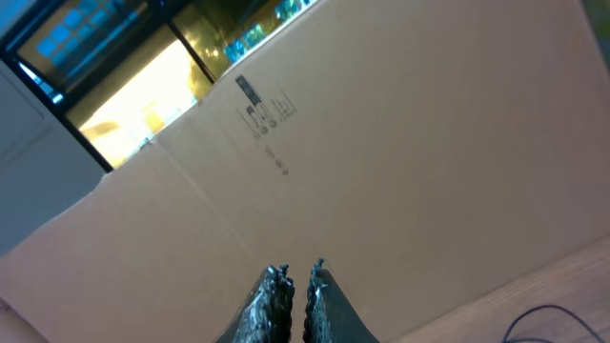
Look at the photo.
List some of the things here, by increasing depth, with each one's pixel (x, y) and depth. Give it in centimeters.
large cardboard box: [437, 155], 64.5 cm
window: [116, 73], 252.3 cm

